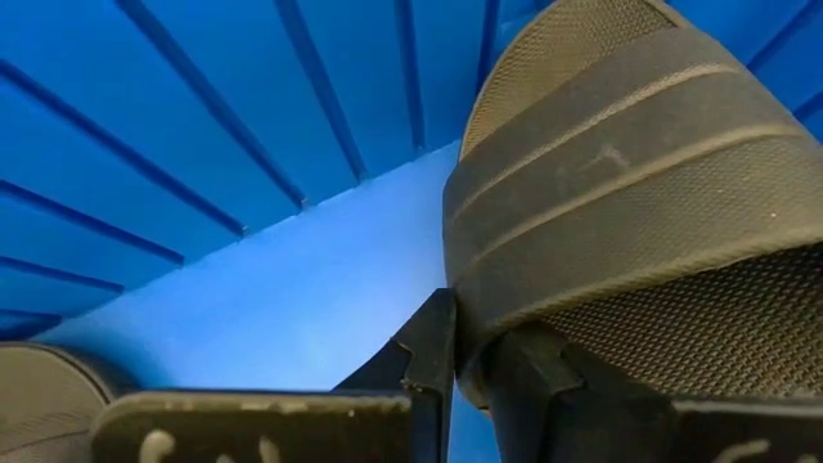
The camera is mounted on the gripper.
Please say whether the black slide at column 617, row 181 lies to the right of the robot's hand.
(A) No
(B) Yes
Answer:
B
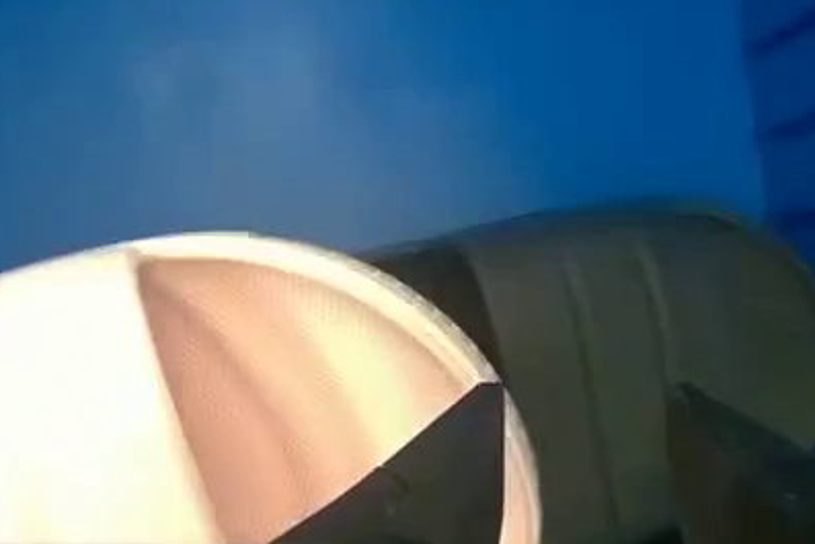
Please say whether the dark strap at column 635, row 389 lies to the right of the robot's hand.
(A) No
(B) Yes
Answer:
B
